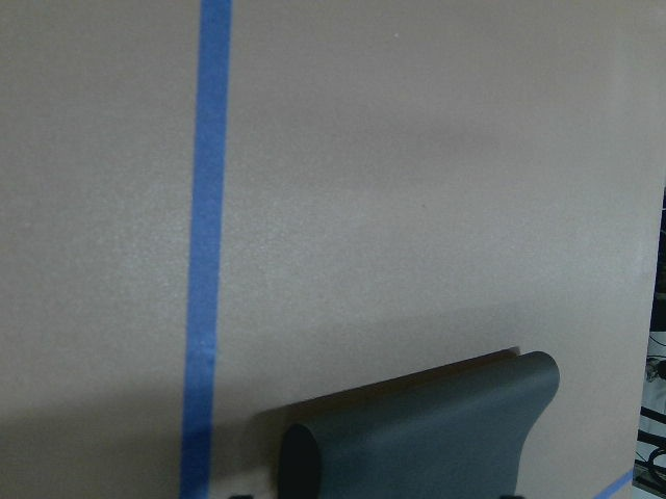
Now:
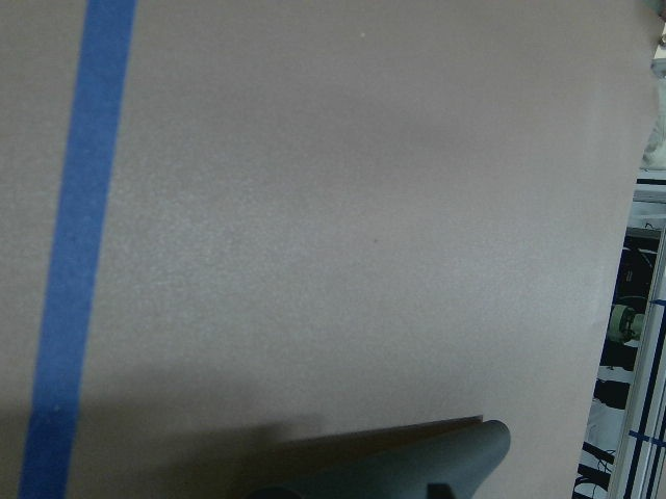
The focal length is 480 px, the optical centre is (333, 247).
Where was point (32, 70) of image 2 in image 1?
[168, 97]
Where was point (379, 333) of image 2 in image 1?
[434, 284]
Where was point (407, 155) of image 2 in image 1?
[443, 131]
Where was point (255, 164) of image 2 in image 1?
[323, 150]
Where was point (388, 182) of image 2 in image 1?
[429, 155]
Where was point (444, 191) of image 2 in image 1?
[479, 159]
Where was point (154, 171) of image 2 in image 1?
[252, 162]
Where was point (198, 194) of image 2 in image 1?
[284, 177]
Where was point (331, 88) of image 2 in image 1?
[375, 83]
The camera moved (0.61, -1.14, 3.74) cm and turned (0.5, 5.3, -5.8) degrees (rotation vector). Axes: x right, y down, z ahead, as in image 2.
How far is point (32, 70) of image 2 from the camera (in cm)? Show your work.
Same point in image 1: (168, 97)
Lens distortion: small
With the camera's turn undone = (168, 97) rotated by (-0.5, -5.3, 5.8) degrees = (134, 78)
Shift in x = 134 − 32 = 102 px
Pixels from centre = 134 − 333 = -199 px
Depth = (focal length × move right − pixels from centre × move ahead) ÷ shift = (480 × 0.61 − (-199) × 3.74) ÷ 102 = (292.8 − (-744.26)) ÷ 102 = 1037.06 ÷ 102 = 10.2 cm
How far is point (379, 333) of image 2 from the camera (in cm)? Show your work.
Same point in image 1: (434, 284)
Lens distortion: small
With the camera's turn undone = (434, 284) rotated by (-0.5, -5.3, 5.8) degrees = (384, 295)
Shift in y = 295 − 333 = -38 px
Pixels from centre = 295 − 247 = 48 px
Depth = (focal length × move down − pixels from centre × move ahead) ÷ shift = (480 × (-1.14) − 48 × 3.74) ÷ (-38) = (-547.2 − 179.52) ÷ (-38) = -726.72 ÷ (-38) = 19.1 cm
